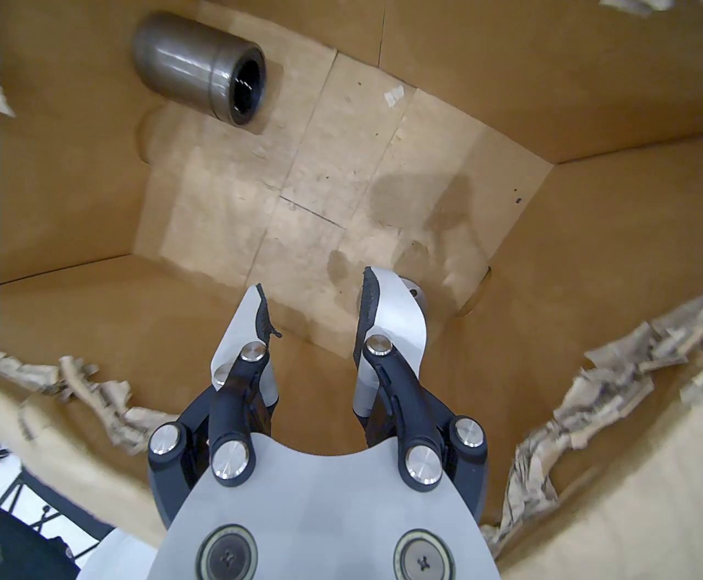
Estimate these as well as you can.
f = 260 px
Q: Let me know the depth of the point at column 428, row 75.
A: 6.5 in
Q: Let me know the depth of the dark metal cylinder at column 201, row 66.
A: 6.0 in
Q: Let me know the depth of the point at column 176, row 345.
A: 7.2 in
Q: Let me know the depth of the point at column 481, row 168.
A: 7.8 in
Q: Let me know the depth of the point at column 314, row 298.
A: 9.6 in
